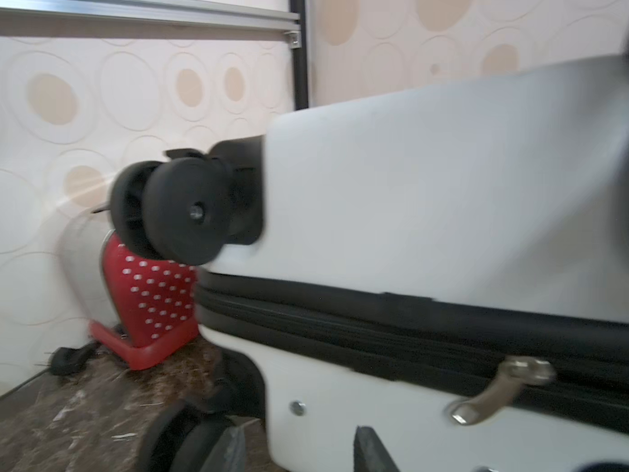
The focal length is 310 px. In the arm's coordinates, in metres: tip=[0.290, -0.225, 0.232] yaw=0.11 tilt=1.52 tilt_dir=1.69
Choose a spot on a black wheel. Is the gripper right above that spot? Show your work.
Black wheel: pixel (177, 419)
Going straight down, the gripper lands: below the picture
Gap right in the picture ≈ -0.090 m
Gap up in the picture ≈ 0.072 m
Picture right, in the arm's axes = (cos(yaw), sin(yaw)) = (cos(0.11), sin(0.11)) = (0.994, 0.110)
Picture up, in the arm's axes = (-sin(yaw), cos(yaw)) = (-0.110, 0.994)
Move = gap right × picture right + gap up × picture up = -0.090 × (0.994, 0.110) + 0.072 × (-0.110, 0.994) = (-0.097, 0.062) m
New position = tip + move = (0.290, -0.225) + (-0.097, 0.062) = (0.193, -0.163) m
Distance to move = √((-0.097)² + 0.062²) = 0.115 m
Lined up (within 0.02 m)? 0.115 ≥ 0.02, so no
